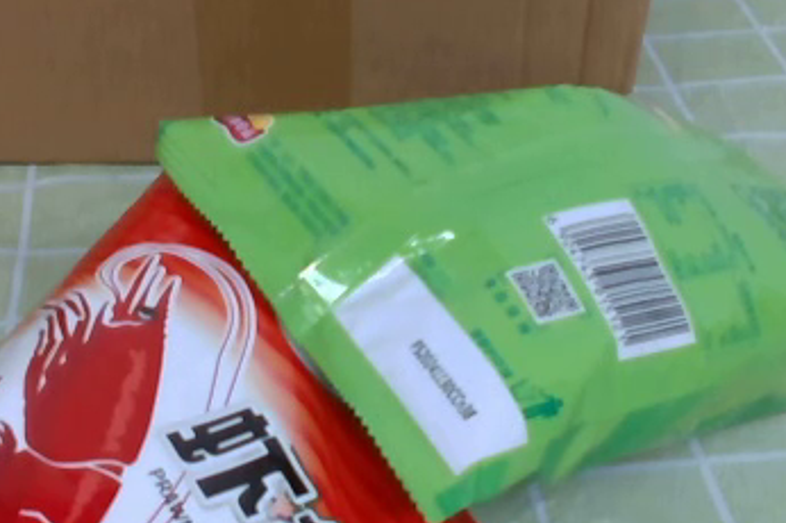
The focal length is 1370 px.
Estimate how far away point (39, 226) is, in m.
0.47
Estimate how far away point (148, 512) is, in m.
0.29
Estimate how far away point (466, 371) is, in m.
0.30
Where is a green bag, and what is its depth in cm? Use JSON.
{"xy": [564, 283], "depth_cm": 31.7}
